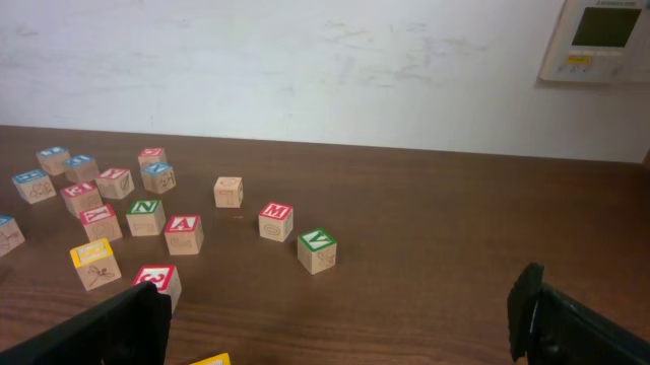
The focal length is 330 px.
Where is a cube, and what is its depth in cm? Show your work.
Location: (93, 259)
Edge pixels: (88, 244), (103, 283)
Apparent size = sqrt((103 - 88)^2 + (283 - 244)^2) = 42 px
Actual size: about 4.1 cm
Distance from the camera = focal length * actual size / apparent size = 330 * 4.1 / 42 = 32.2 cm
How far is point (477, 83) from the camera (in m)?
0.575
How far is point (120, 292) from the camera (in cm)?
30.6
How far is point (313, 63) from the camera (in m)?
0.569
